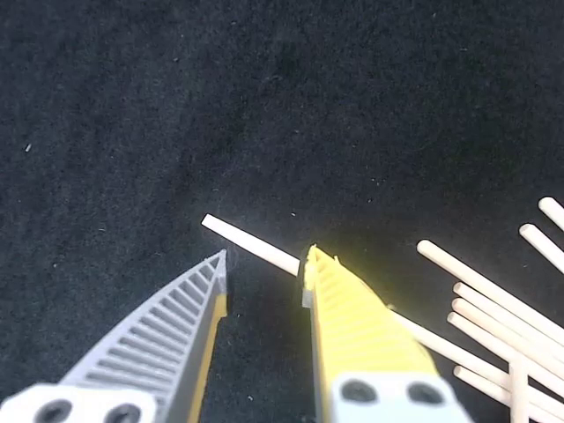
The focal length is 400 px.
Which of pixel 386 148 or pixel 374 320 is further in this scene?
pixel 386 148

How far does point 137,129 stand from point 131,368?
0.306 feet

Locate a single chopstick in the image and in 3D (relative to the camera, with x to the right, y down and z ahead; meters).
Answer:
[239, 236], at (-0.012, 0.011, 0.150)

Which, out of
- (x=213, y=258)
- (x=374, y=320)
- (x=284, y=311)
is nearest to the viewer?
(x=374, y=320)

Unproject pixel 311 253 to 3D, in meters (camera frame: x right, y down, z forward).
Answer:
(0.013, 0.016, 0.131)

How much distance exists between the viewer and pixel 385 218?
153mm

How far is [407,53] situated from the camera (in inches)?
6.04

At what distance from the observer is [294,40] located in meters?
0.152

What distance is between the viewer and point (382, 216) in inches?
6.02

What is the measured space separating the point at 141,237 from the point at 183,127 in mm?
44

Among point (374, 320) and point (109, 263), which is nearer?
point (374, 320)

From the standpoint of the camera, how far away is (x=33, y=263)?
147mm

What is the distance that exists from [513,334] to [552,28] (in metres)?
0.119

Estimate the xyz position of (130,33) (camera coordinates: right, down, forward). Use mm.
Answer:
(-52, -64, 149)

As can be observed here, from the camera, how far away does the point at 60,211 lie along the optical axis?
148mm

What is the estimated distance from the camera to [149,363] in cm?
8.3

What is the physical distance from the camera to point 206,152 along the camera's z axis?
0.150 m

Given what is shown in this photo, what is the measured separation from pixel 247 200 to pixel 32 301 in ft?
0.285
